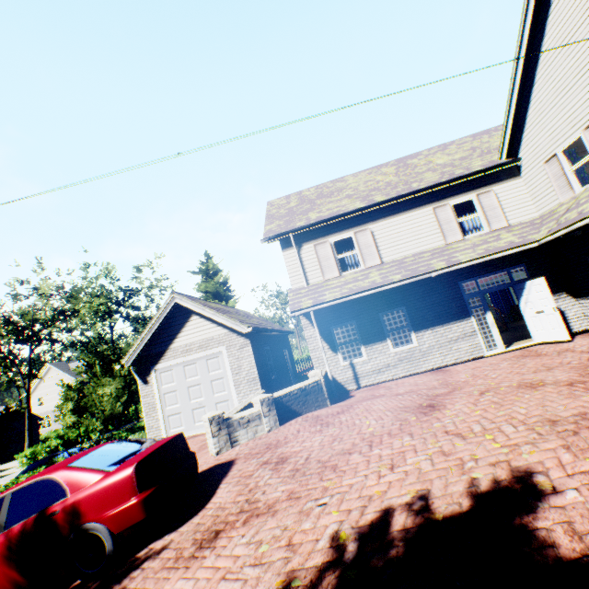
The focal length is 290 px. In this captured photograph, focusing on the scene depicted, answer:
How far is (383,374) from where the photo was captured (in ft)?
37.6

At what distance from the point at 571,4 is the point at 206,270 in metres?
27.3

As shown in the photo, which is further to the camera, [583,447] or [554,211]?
[554,211]

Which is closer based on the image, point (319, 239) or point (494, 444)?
point (494, 444)

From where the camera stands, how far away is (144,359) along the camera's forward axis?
12930mm

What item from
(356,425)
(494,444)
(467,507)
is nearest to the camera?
(467,507)

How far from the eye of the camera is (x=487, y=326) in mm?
16469

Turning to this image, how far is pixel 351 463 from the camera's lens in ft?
14.9

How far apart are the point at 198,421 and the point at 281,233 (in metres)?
8.60

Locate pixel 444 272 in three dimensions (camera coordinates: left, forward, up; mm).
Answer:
(-5241, 10320, 758)

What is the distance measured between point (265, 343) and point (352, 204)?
25.6 ft

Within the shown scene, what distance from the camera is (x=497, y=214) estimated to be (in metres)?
11.6

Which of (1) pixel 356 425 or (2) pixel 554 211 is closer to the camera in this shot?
(1) pixel 356 425

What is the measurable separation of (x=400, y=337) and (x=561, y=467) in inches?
352

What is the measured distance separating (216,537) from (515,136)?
601 inches

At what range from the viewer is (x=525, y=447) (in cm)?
363

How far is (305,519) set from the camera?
11.2 ft

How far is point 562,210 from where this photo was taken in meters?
9.77

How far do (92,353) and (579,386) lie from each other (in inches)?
893

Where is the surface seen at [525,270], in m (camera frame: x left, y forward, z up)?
(-8.79, 11.23, 0.93)

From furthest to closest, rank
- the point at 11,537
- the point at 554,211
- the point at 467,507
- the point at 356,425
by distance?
1. the point at 554,211
2. the point at 356,425
3. the point at 11,537
4. the point at 467,507

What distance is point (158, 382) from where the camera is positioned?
41.8 ft

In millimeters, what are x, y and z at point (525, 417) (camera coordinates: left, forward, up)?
(-3500, 4453, -1858)
